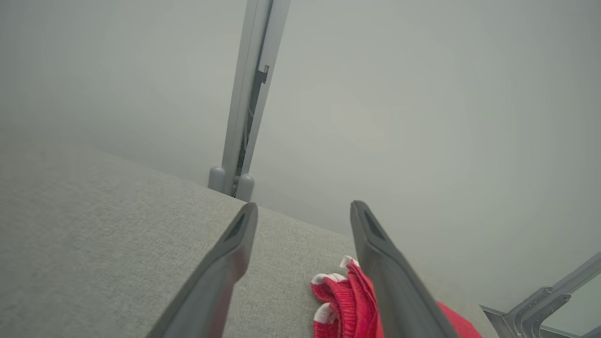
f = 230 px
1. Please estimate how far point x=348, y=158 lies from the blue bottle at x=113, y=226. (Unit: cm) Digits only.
blue bottle not visible
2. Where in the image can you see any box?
not in the image
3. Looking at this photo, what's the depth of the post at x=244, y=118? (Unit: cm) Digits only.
55.0
